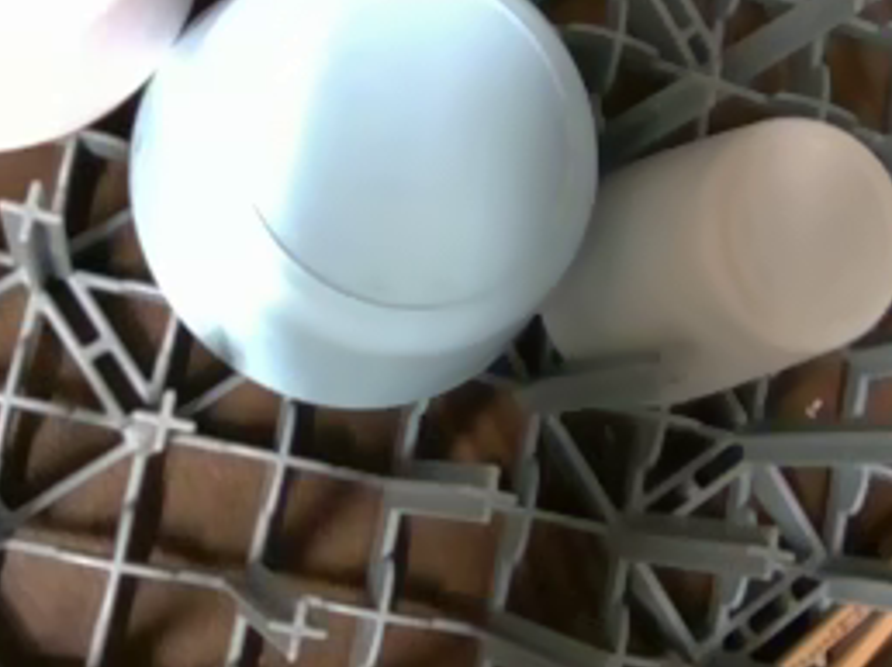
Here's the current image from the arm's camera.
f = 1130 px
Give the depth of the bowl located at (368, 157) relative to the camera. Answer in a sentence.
Its depth is about 25.2 centimetres.
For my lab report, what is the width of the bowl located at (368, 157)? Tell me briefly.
Roughly 11.2 centimetres.
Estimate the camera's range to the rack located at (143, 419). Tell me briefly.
Somewhere near 31.2 centimetres.
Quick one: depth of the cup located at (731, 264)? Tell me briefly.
Somewhere near 26.5 centimetres.
